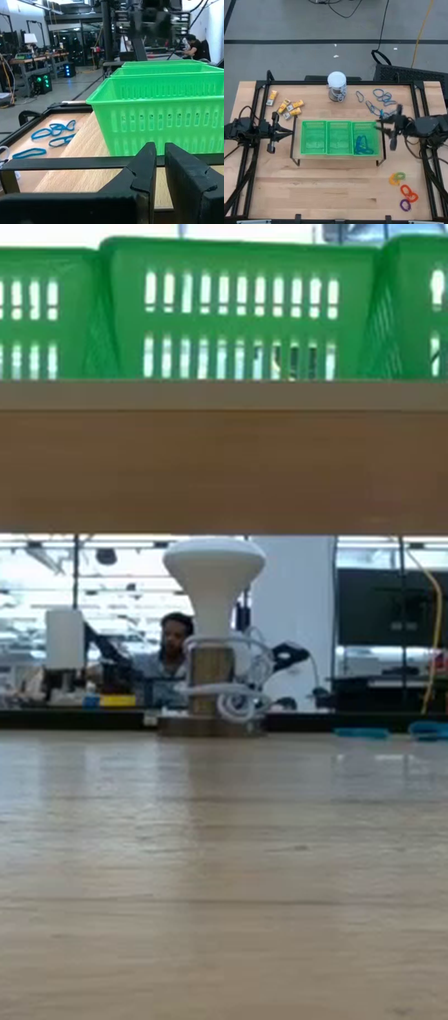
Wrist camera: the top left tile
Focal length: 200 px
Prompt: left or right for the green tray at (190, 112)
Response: Right.

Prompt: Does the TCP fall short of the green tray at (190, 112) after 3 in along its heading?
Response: Yes.

